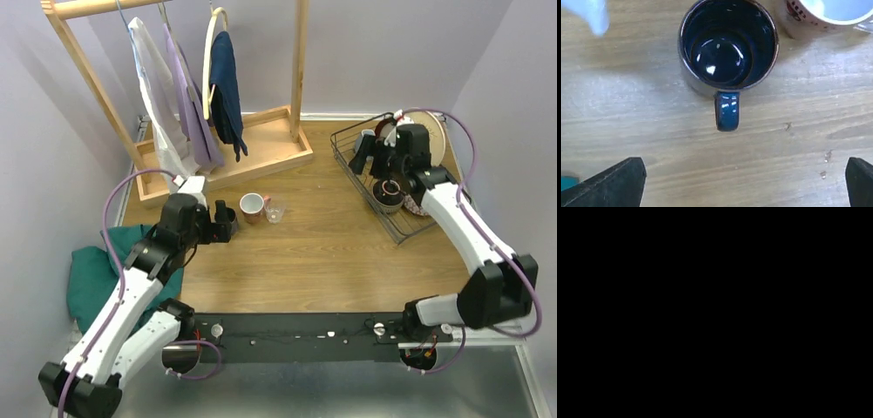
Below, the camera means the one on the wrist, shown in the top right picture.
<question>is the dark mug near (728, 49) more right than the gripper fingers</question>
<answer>no</answer>
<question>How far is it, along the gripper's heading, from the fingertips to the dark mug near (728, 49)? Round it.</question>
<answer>approx. 0.15 metres</answer>
